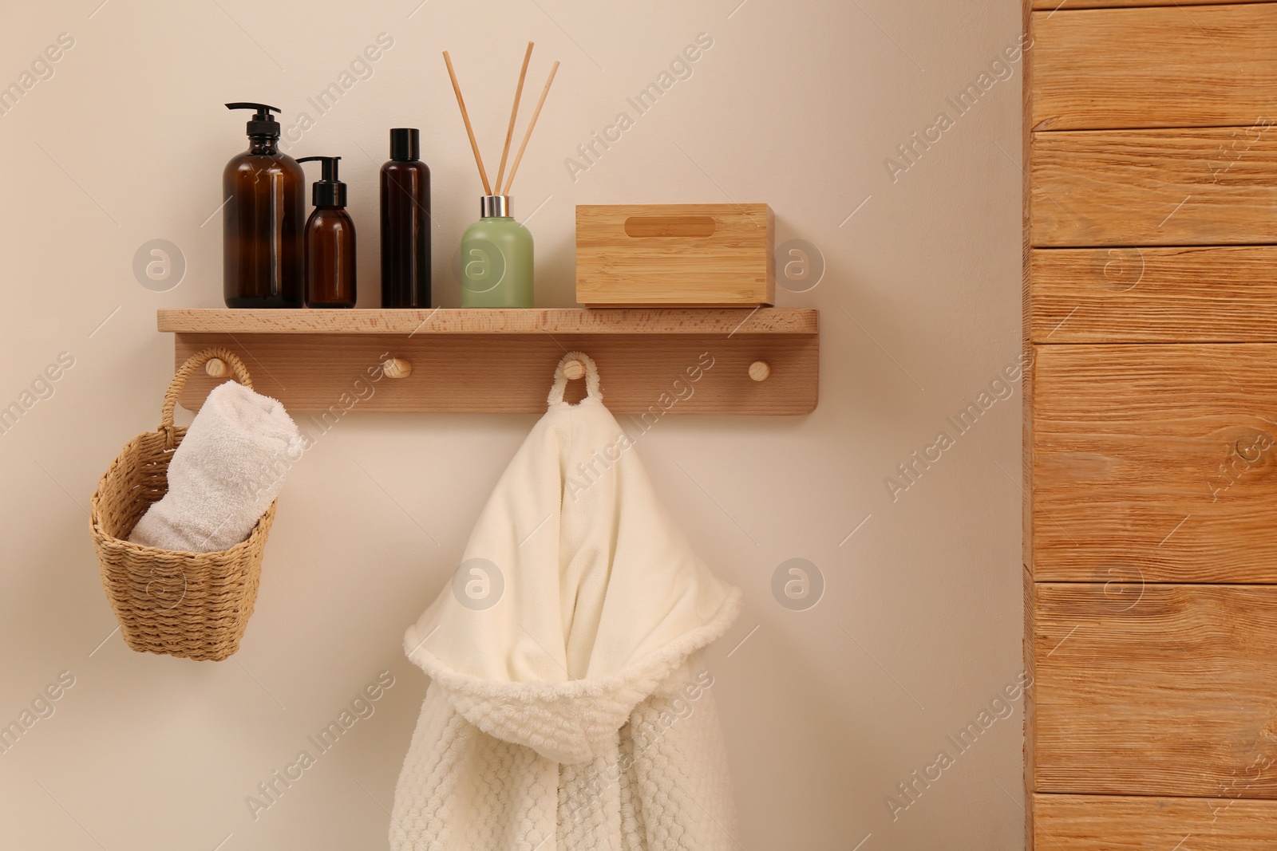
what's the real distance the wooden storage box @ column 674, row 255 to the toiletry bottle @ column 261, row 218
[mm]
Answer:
415 mm.
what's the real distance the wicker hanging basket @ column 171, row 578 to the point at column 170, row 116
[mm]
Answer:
492 mm.
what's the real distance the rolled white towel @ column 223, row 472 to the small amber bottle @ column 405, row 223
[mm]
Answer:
295 mm.
